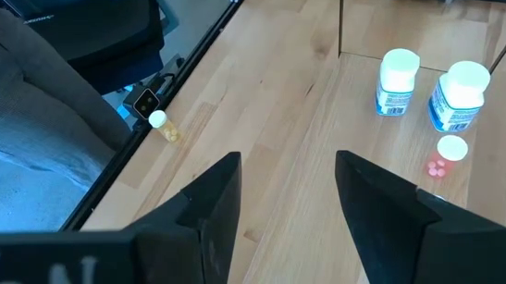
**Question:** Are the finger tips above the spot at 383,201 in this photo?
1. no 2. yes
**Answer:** 2.

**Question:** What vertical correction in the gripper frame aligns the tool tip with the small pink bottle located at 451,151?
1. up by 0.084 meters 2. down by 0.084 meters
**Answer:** 2.

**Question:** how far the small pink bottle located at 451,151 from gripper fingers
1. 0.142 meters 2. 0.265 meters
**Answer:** 2.

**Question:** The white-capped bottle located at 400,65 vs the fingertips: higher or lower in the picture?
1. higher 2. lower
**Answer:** 1.

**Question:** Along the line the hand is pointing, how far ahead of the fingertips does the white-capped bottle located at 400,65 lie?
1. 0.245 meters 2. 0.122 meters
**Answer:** 1.

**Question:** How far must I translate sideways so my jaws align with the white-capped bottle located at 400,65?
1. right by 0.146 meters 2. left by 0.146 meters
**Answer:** 1.

